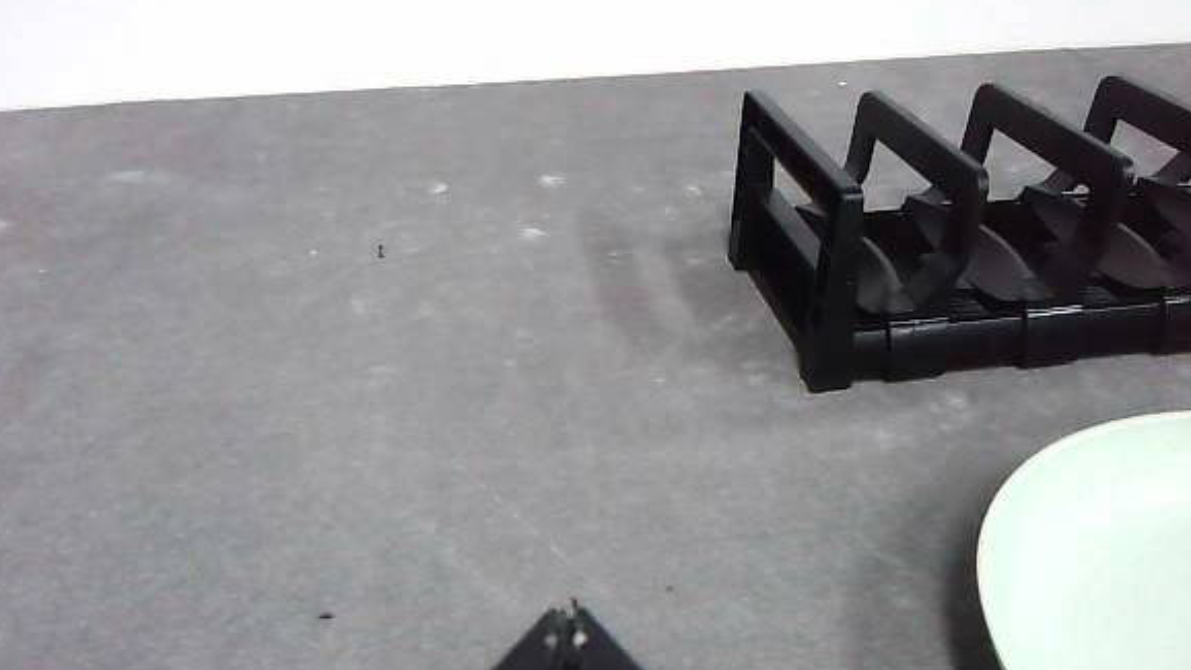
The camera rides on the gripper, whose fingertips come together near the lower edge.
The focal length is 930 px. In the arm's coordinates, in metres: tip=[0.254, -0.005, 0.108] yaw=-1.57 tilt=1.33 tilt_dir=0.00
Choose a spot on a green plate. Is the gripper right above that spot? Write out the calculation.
Green plate: pixel (1105, 619)
Where the gripper would land: below the picture
Gap right in the picture ~ 0.149 m
Gap up in the picture ~ 0.095 m
Picture right, in the arm's axes = (cos(yaw), sin(yaw)) = (cos(-1.57), sin(-1.57)) = (0.001, -1.000)
Picture up, in the arm's axes = (-sin(yaw), cos(yaw)) = (1.000, 0.001)
Move = gap right * picture right + gap up * picture up = 0.149 * (0.001, -1.000) + 0.095 * (1.000, 0.001) = (0.095, -0.149) m
Goal = tip + move = (0.254, -0.005) + (0.095, -0.149) = (0.349, -0.154) m
Length of the move = sqrt(0.095**2 + (-0.149)**2) = 0.177 m
Lined up (within 0.02 m)? 0.177 >= 0.02, so no
